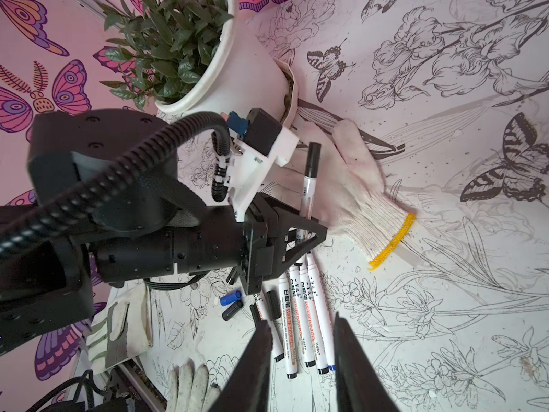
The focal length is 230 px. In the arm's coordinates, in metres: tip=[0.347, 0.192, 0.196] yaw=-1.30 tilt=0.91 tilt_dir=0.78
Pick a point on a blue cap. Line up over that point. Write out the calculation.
Blue cap: at (231, 297)
Spot straight below the gripper: (395, 300)
Error right in the picture ≈ -0.234 m
Error up in the picture ≈ -0.007 m
Picture right, in the arm's axes = (cos(yaw), sin(yaw)) = (cos(-1.30), sin(-1.30)) = (0.267, -0.964)
Picture up, in the arm's axes = (-sin(yaw), cos(yaw)) = (0.964, 0.267)
Move = error right × picture right + error up × picture up = -0.234 × (0.267, -0.964) + (-0.007) × (0.964, 0.267) = (-0.069, 0.224) m
Target = tip + move = (0.347, 0.192) + (-0.069, 0.224) = (0.278, 0.416) m
Length of the move = √((-0.069)² + 0.224²) = 0.234 m
Lined up before the move (within 0.02 m)? 0.234 ≥ 0.02, so no
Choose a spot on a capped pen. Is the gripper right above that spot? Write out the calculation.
Capped pen: at (309, 185)
Spot straight below the gripper: (395, 300)
Error right in the picture ≈ -0.061 m
Error up in the picture ≈ 0.108 m
Picture right, in the arm's axes = (cos(yaw), sin(yaw)) = (cos(-1.30), sin(-1.30)) = (0.267, -0.964)
Picture up, in the arm's axes = (-sin(yaw), cos(yaw)) = (0.964, 0.267)
Move = error right × picture right + error up × picture up = -0.061 × (0.267, -0.964) + 0.108 × (0.964, 0.267) = (0.088, 0.088) m
Target = tip + move = (0.347, 0.192) + (0.088, 0.088) = (0.435, 0.280) m
Length of the move = √(0.088² + 0.088²) = 0.124 m
Lined up (within 0.02 m)? 0.124 ≥ 0.02, so no
